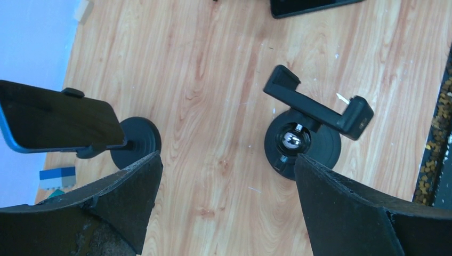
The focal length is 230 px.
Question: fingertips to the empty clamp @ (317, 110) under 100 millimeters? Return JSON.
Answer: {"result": true}

